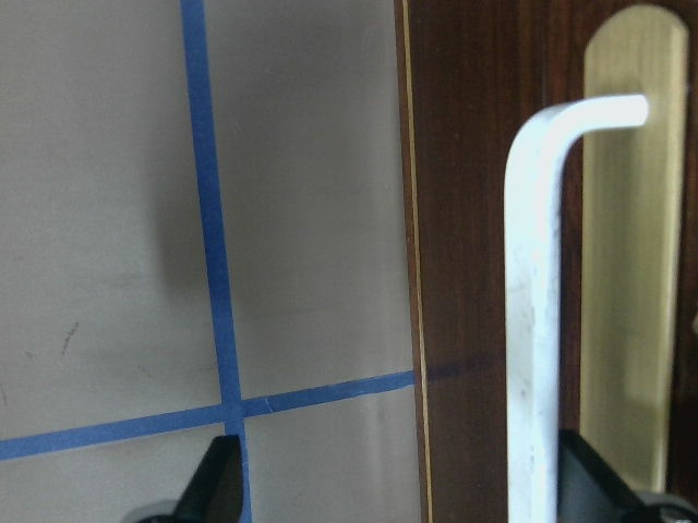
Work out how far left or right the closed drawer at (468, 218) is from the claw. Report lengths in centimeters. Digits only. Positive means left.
-3.7
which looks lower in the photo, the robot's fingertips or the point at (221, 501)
the point at (221, 501)
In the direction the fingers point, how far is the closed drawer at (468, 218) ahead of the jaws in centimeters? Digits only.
6.6
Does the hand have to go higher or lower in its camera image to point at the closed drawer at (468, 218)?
up
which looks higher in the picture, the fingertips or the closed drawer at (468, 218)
the closed drawer at (468, 218)
